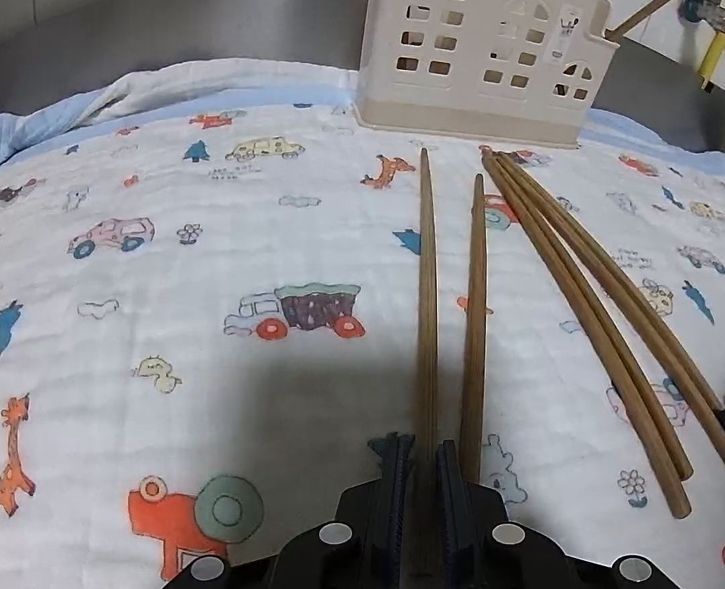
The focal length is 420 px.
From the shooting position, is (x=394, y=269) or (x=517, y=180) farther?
(x=517, y=180)

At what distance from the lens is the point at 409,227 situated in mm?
202

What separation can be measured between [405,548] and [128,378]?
4.42 inches

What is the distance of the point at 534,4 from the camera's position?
21.1 cm

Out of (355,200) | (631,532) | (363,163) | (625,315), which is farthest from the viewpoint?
(363,163)

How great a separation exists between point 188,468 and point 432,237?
14.5 centimetres

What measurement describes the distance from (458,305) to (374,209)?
7.2 centimetres

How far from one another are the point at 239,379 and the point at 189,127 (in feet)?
0.738

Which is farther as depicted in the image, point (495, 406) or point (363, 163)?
point (363, 163)

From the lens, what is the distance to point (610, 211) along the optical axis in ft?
0.795

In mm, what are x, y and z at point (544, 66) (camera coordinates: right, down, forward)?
(125, -173, 251)

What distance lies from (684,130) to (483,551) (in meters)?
0.613

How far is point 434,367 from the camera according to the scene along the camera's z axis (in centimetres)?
14.6

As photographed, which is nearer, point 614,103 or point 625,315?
point 625,315

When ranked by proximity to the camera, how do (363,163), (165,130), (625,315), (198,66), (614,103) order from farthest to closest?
(614,103) > (198,66) > (165,130) > (363,163) > (625,315)

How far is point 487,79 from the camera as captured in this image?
25.8 centimetres

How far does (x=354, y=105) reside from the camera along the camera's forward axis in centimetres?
30.6

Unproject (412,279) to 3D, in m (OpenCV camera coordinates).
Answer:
(0.021, -0.007, 0.177)

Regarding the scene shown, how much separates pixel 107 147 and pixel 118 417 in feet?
0.764

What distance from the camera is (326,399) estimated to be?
135 mm

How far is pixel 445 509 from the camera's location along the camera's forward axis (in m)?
0.083

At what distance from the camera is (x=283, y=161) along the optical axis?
0.239m

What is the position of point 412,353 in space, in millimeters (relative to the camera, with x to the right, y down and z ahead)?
(18, 22, 150)
